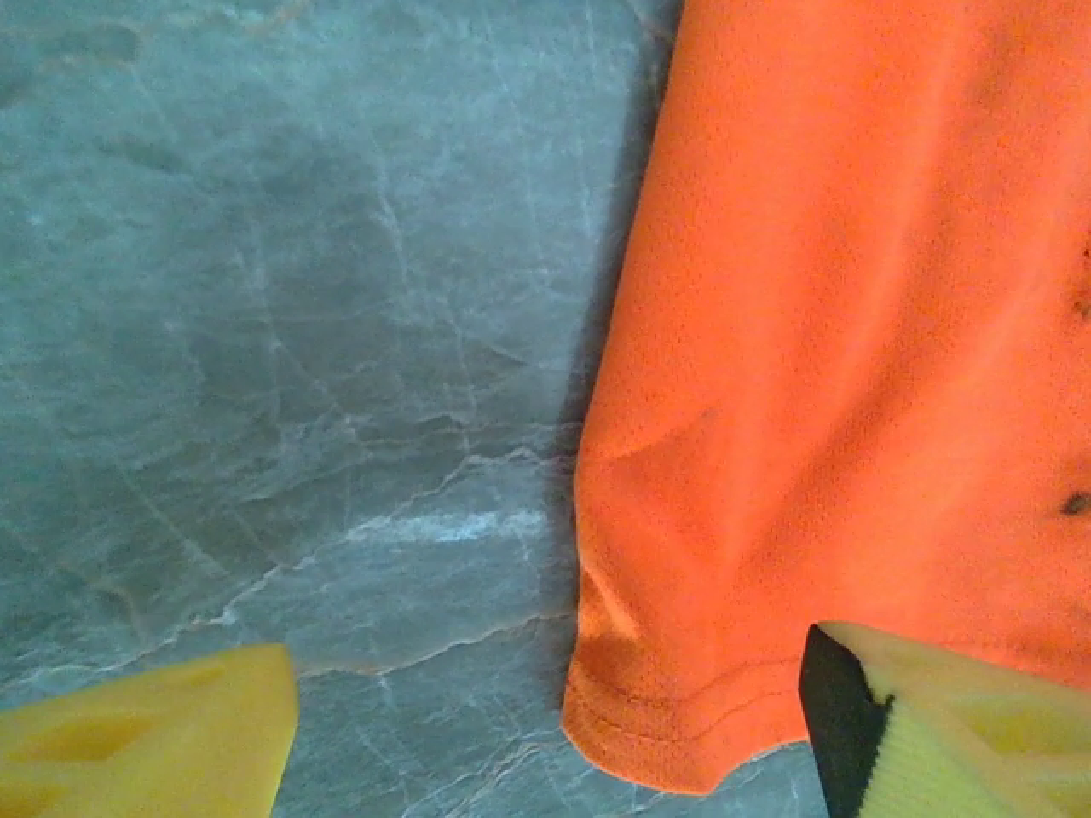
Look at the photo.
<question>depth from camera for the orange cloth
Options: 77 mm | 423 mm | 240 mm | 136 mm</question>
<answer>136 mm</answer>
